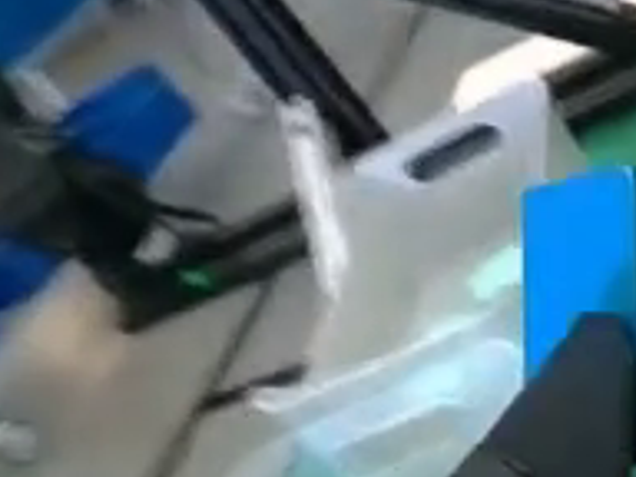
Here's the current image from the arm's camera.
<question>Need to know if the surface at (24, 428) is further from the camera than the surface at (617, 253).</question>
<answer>Yes.</answer>
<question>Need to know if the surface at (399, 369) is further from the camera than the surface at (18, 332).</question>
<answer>No.</answer>
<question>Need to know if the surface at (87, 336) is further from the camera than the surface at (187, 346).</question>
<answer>Yes.</answer>
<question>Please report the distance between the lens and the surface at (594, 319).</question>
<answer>10 centimetres.</answer>
